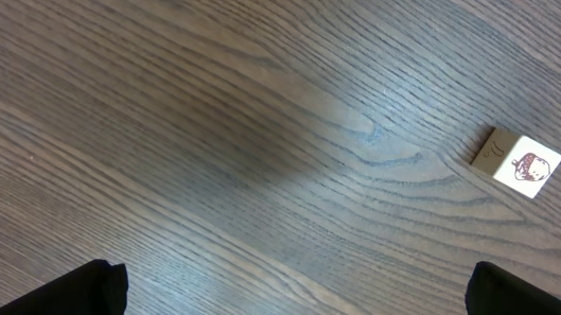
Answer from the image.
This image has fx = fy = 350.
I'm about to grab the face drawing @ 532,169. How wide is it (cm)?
approx. 2.0 centimetres
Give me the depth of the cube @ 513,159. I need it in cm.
approx. 20.6 centimetres
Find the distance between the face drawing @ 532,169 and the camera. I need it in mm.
approx. 206 millimetres
